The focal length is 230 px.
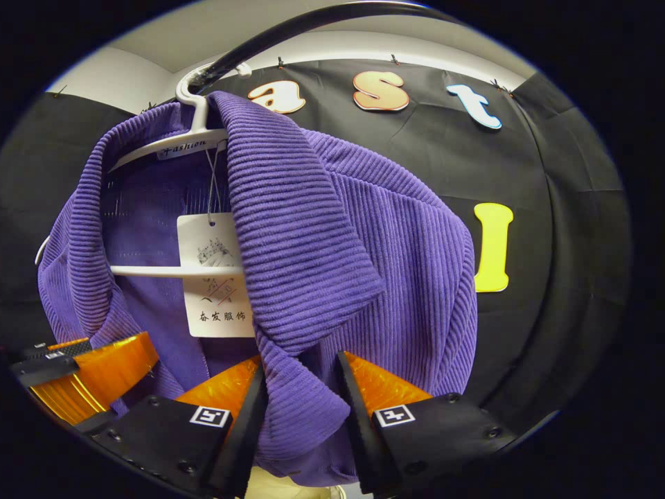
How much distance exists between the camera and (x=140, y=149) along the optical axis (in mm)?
92

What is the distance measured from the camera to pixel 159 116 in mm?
87

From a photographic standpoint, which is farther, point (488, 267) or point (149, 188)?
point (488, 267)

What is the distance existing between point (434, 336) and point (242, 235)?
12.0 centimetres

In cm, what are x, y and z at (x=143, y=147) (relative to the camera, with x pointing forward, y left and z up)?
(9.2, 12.3, 8.0)

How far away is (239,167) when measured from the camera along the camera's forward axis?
0.267 ft

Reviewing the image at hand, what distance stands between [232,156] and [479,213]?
2.196 ft

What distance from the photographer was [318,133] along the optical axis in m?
0.11

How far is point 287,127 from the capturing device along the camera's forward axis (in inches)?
3.79

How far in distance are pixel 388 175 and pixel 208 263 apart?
122mm

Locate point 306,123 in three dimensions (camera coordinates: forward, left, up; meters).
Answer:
(0.592, 0.066, 0.450)

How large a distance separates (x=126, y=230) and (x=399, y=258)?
0.611ft

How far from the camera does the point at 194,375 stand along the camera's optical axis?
0.12 metres

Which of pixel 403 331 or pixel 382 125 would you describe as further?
pixel 382 125

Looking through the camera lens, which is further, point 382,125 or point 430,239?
point 382,125

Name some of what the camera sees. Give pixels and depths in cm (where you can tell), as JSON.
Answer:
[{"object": "rail", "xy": [287, 28]}, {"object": "white paper tag", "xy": [217, 312], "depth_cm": 12.1}]

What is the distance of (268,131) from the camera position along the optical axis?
8.9 cm

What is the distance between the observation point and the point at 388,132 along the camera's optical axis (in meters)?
0.57
